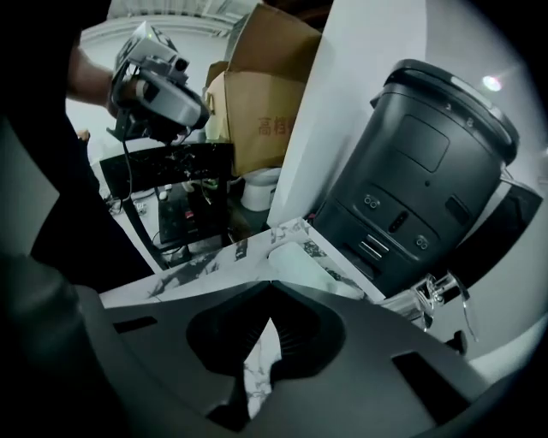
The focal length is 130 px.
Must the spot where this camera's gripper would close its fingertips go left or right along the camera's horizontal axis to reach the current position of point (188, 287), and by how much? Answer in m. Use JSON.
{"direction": "left", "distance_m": 0.095}

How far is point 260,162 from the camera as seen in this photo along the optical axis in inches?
25.66

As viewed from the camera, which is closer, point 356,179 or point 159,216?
point 356,179

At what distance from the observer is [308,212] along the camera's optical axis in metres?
0.92

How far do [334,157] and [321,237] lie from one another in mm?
599

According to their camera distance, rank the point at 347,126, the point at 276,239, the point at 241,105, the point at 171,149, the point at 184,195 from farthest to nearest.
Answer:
the point at 184,195, the point at 347,126, the point at 241,105, the point at 171,149, the point at 276,239

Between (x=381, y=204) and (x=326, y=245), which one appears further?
(x=381, y=204)

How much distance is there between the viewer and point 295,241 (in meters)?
0.25

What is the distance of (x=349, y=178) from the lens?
0.45m

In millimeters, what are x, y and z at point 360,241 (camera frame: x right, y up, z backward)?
(340, -98, -445)

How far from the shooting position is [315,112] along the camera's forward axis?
38.9 centimetres

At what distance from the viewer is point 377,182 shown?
1.164 ft

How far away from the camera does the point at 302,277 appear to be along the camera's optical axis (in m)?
0.22

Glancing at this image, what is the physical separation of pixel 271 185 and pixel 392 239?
84.3cm

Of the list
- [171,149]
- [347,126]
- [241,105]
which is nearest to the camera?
[171,149]

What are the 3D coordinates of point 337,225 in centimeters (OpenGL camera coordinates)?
(26.7, -3.7, -50.8)

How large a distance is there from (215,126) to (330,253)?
0.63 meters

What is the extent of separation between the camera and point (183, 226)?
70.5 centimetres

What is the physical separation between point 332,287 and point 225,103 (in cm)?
67.7

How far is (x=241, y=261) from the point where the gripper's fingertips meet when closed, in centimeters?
7.8

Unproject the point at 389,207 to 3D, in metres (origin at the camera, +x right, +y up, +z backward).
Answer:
(0.380, 0.030, -0.344)

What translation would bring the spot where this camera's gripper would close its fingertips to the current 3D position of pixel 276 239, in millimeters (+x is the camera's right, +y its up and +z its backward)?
(11, 14, -113)

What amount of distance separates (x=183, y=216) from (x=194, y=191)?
30.9cm

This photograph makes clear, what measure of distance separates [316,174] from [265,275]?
0.60 meters

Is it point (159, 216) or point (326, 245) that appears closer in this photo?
point (326, 245)

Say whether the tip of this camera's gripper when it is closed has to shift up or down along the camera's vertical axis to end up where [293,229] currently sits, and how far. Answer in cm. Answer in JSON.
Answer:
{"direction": "up", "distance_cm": 2.8}

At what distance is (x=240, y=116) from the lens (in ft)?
1.50
